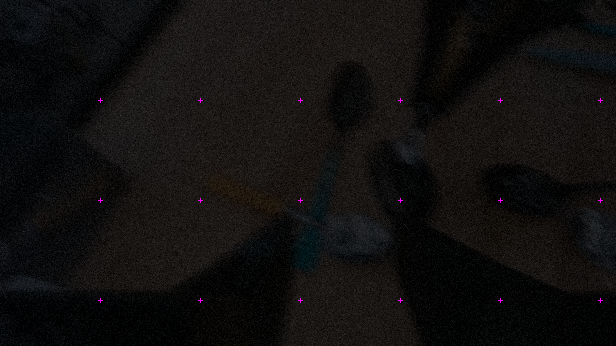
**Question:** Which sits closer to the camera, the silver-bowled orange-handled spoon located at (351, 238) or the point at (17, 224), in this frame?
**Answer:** the silver-bowled orange-handled spoon located at (351, 238)

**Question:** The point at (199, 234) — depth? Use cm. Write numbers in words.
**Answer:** twenty-nine centimetres

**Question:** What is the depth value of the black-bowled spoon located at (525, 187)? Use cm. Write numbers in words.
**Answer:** twenty-two centimetres

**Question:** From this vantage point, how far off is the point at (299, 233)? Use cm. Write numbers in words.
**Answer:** twenty-seven centimetres

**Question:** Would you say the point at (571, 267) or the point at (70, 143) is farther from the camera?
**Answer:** the point at (70, 143)

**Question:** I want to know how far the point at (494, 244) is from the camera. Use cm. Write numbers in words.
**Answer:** twenty-three centimetres

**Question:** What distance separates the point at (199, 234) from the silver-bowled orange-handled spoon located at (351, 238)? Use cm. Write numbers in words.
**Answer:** fifteen centimetres

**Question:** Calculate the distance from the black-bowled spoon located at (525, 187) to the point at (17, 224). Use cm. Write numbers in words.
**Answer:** fifty-two centimetres

